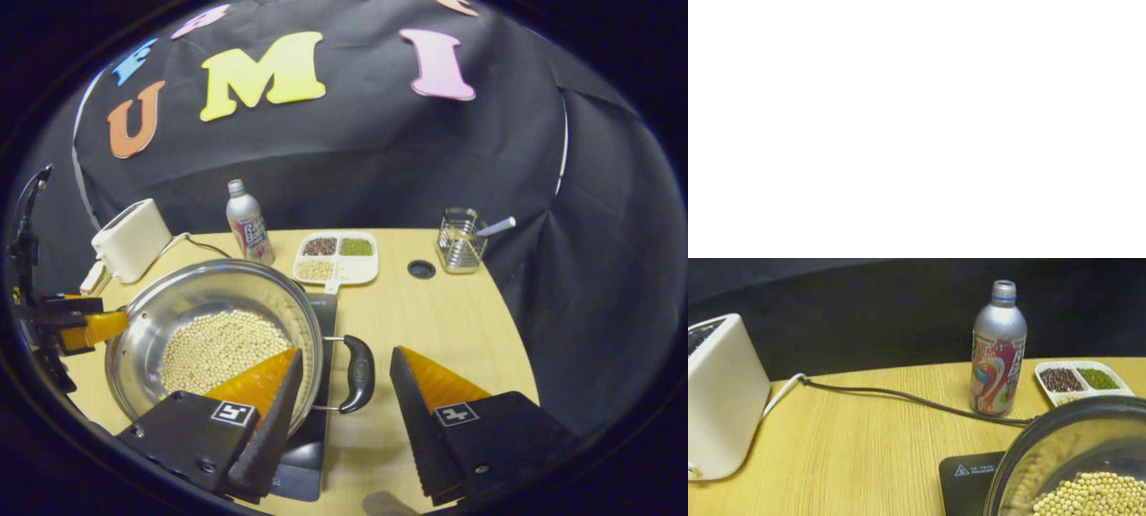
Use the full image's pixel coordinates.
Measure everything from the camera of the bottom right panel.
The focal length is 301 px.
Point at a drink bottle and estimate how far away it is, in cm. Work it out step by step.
Pixel: (998, 364)
Edge pixels: (972, 346), (1024, 350)
Size in pixels = √((1024 − 972)² + (350 − 346)²) = 52 px
Real size ≈ 5.7 cm
Depth = focal length × real size / size in pixels = 301 × 5.7 / 52 = 33.0 cm
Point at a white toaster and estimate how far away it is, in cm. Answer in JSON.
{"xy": [699, 397], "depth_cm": 25.4}
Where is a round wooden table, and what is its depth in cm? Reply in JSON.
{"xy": [797, 505], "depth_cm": 29.6}
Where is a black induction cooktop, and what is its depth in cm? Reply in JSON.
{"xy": [972, 482], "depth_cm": 24.6}
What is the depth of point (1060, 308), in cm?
55.2
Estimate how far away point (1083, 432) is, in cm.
22.2
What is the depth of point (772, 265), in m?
0.401
